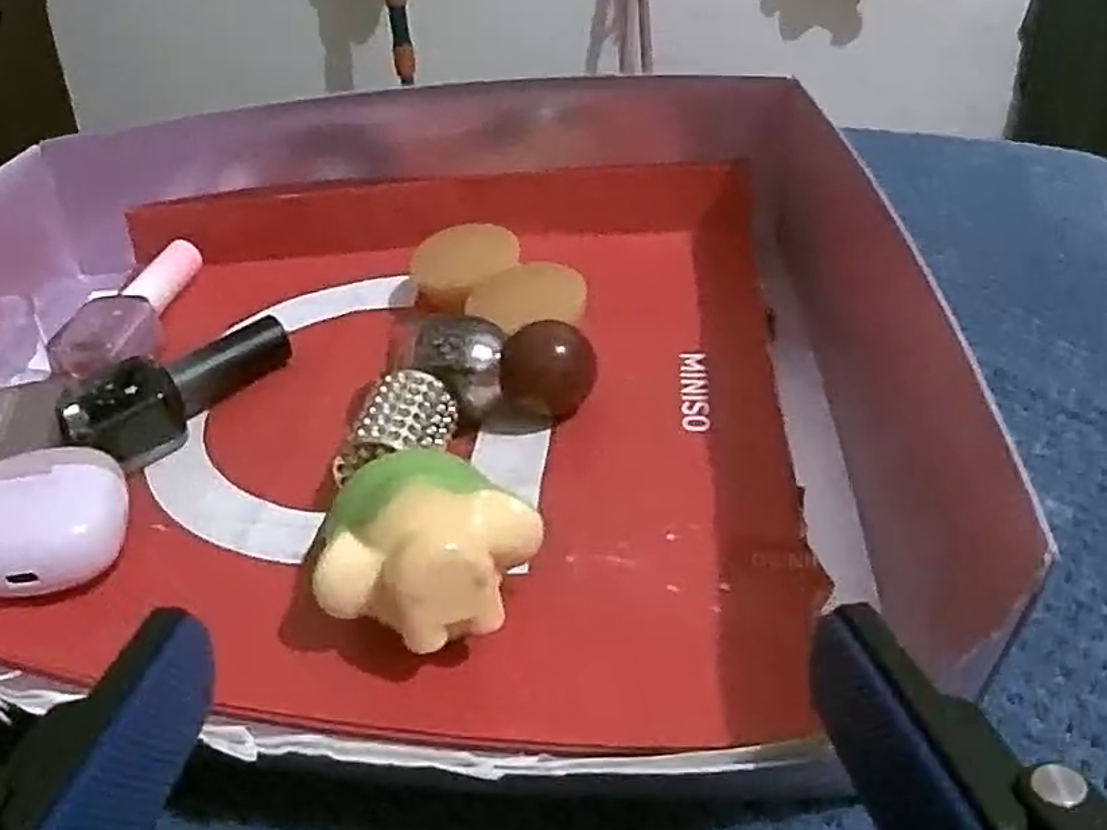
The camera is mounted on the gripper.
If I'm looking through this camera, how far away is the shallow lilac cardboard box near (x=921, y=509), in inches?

5.7 in from the camera.

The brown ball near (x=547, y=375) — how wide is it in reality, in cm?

Around 2.5 cm, I'd say.

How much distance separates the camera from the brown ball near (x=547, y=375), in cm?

Looks like 22.0 cm.

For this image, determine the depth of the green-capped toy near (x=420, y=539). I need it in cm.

Roughly 15.6 cm from the viewpoint.

